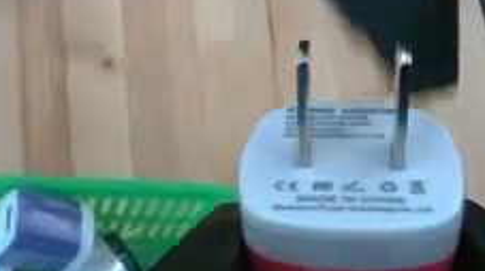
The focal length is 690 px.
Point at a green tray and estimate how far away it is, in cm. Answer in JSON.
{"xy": [150, 210], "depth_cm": 32.4}
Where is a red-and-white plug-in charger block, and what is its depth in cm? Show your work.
Location: (351, 188)
Edge pixels: (241, 211), (456, 246)
Size in pixels = sqrt((456 - 241)^2 + (246 - 211)^2) = 218 px
Actual size: about 2.7 cm
Distance from the camera = focal length * actual size / size in pixels = 690 * 2.7 / 218 = 8.5 cm
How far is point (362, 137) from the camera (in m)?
0.10
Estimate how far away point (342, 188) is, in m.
0.09
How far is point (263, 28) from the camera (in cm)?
44.2
